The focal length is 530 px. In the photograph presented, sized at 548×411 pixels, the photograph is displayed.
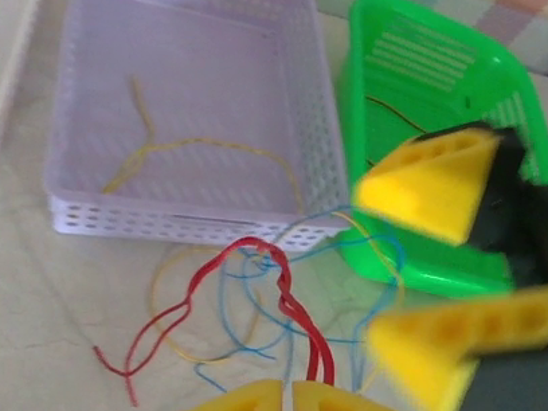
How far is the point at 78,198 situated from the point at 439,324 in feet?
0.967

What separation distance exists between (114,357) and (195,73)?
1.046ft

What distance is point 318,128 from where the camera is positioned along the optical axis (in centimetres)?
53.5

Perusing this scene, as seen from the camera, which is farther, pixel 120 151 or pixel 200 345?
pixel 120 151

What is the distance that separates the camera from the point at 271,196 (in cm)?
54.1

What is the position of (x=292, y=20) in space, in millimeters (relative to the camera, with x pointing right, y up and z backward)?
(22, 220, -628)

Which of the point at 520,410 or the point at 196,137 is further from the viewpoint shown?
the point at 196,137

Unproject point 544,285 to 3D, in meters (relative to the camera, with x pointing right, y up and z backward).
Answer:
(0.111, -0.033, -0.213)

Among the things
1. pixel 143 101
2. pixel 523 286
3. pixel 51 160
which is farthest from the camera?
pixel 143 101

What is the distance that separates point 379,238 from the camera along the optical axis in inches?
17.25

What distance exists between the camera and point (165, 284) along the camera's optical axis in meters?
0.456

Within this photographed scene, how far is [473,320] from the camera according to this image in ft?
0.538

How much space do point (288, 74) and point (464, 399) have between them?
1.683 feet

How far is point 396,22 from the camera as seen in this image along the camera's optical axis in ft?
2.142

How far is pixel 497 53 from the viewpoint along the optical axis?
67.8 cm

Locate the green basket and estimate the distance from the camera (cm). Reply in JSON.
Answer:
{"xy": [379, 47], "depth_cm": 68.1}

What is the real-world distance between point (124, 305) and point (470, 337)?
331 millimetres

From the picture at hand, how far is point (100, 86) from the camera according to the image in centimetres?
52.8

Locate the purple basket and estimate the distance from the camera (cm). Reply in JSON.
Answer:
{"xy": [186, 223], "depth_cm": 43.5}
